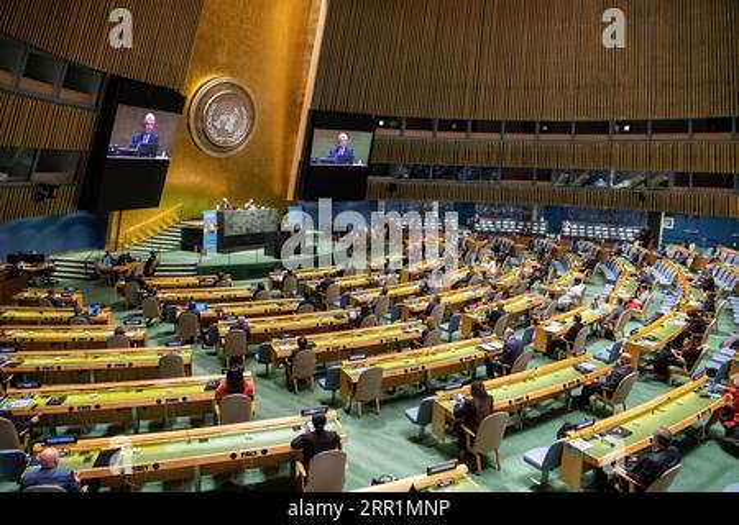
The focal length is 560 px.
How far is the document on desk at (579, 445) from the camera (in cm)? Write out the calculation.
Edges: (569, 443), (593, 446)
Physical size: about 28.7 cm
Size in pixels = sqrt((593 - 569)^2 + (446 - 443)^2) = 24 px
Distance = focal length * physical size / size in pixels = 560 * 28.7 / 24 = 669.7 cm
